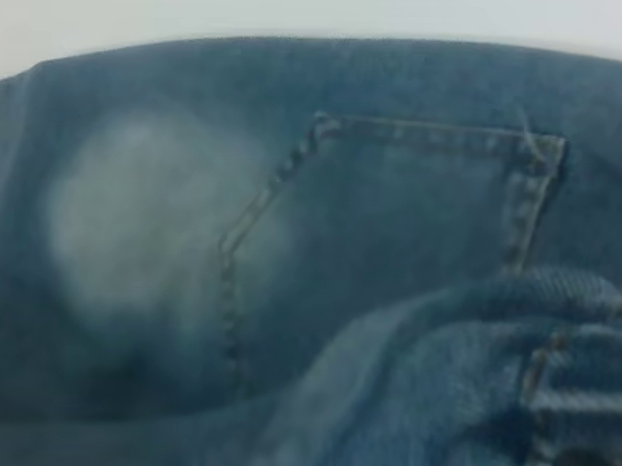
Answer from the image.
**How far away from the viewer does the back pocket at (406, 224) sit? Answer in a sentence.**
From the lens, the back pocket at (406, 224) is about 33.4 centimeters away.

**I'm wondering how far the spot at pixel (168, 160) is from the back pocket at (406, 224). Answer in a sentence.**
The distance separating the back pocket at (406, 224) and the spot at pixel (168, 160) is roughly 13.2 centimeters.

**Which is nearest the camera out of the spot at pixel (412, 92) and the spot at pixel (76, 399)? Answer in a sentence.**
Weighing the spot at pixel (412, 92) against the spot at pixel (76, 399) for camera distance, the nearer is the spot at pixel (412, 92).

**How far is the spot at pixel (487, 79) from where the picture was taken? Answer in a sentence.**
The distance from the camera to the spot at pixel (487, 79) is 33.0 centimeters.

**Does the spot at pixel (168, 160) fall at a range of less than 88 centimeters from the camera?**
Yes

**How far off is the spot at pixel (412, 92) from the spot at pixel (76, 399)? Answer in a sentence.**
A string stretched from the spot at pixel (76, 399) to the spot at pixel (412, 92) would measure 20.2 centimeters.

